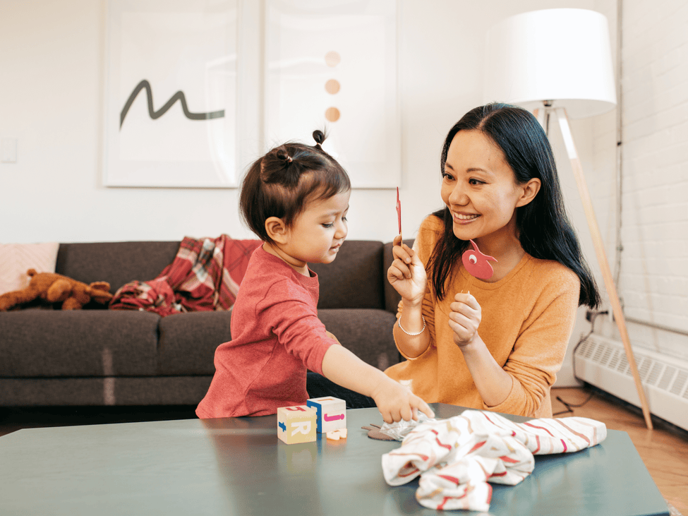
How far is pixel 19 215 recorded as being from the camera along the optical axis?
307 cm

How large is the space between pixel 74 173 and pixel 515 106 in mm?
2749

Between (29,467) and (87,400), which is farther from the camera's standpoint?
(87,400)

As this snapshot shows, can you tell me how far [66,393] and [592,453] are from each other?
2074mm

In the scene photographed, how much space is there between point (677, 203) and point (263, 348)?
6.89ft

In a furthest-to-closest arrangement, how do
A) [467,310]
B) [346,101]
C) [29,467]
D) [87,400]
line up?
1. [346,101]
2. [87,400]
3. [467,310]
4. [29,467]

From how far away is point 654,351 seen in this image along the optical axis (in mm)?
2481

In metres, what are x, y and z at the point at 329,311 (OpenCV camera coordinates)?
(-0.06, 0.23, 2.32)

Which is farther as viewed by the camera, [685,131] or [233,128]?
[233,128]

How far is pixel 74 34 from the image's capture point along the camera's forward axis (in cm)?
308

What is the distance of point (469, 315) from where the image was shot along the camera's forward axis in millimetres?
899

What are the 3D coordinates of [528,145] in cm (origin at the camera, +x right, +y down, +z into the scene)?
(37, -22, 106)

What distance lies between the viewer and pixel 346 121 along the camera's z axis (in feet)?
10.3

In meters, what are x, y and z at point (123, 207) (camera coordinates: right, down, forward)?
(-1.27, -0.29, 3.09)

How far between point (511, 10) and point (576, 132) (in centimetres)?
83

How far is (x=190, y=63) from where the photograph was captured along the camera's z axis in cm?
310

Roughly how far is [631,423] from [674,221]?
2.94 feet

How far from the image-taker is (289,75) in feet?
10.2

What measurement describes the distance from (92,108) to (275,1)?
1233mm

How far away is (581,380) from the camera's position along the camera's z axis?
307cm

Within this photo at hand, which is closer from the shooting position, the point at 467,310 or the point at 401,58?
the point at 467,310

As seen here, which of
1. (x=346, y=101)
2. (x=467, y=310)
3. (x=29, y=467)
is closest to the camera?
(x=29, y=467)

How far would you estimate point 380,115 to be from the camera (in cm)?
316
